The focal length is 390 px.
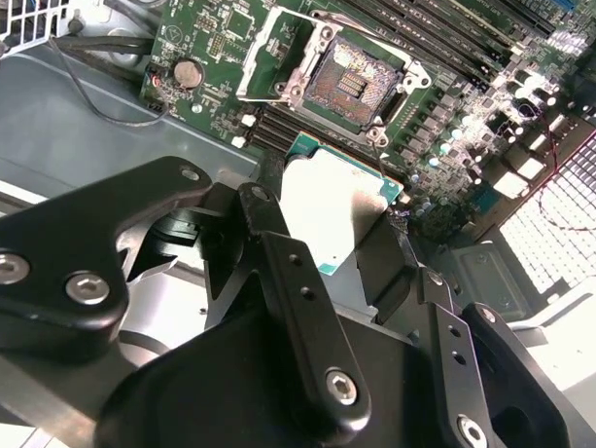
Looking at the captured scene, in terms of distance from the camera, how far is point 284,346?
0.070 metres

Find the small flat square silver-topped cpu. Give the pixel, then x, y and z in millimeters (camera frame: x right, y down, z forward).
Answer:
(336, 198), at (15, -10, 144)

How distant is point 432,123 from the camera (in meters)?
0.301

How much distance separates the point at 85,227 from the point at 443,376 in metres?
0.077

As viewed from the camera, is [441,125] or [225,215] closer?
[225,215]

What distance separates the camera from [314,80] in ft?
0.944

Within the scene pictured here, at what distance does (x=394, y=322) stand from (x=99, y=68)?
310 millimetres

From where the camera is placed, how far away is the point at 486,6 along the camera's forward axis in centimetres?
25.5

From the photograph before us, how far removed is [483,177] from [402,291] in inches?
9.72

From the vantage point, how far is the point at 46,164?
21.2 centimetres

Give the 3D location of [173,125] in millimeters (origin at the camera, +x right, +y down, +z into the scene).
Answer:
(-100, -79, 309)

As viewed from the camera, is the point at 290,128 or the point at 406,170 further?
the point at 406,170

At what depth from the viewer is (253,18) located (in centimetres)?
26.8

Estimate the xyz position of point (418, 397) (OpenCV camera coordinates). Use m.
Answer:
(0.025, 0.036, 0.079)

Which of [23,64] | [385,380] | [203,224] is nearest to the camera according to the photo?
[385,380]

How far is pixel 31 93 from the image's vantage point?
0.252 metres

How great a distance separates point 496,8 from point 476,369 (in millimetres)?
264

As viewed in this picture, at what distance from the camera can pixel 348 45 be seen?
273 mm
